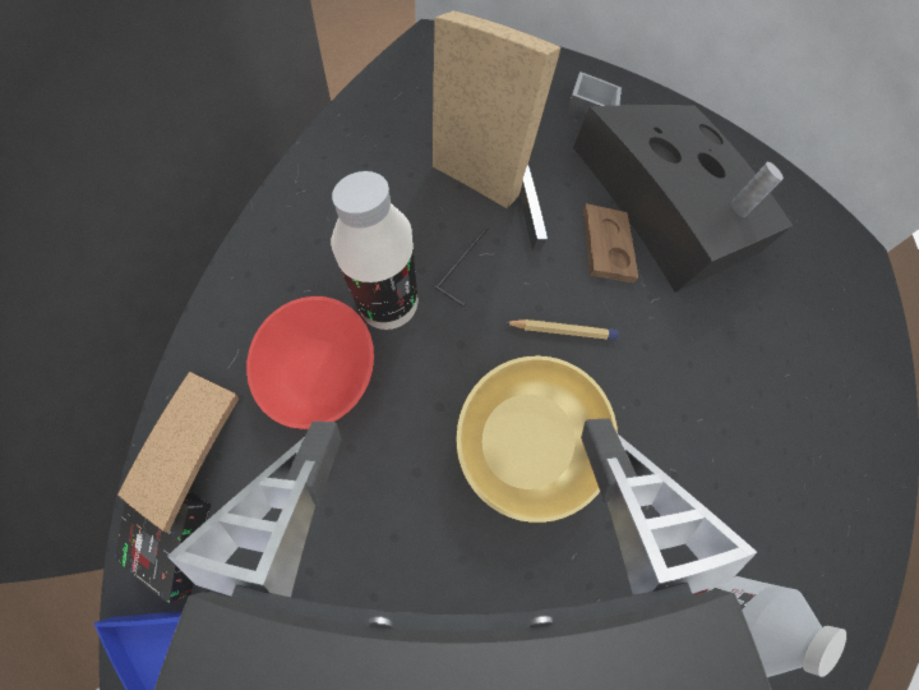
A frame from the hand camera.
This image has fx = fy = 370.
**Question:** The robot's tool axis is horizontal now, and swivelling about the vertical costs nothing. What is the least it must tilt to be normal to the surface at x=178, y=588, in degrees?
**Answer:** 1

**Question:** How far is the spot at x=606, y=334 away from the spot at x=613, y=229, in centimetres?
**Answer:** 11.7

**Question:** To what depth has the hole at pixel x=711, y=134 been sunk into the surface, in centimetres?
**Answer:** 0.5

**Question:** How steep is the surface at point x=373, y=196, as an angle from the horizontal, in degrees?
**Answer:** 0

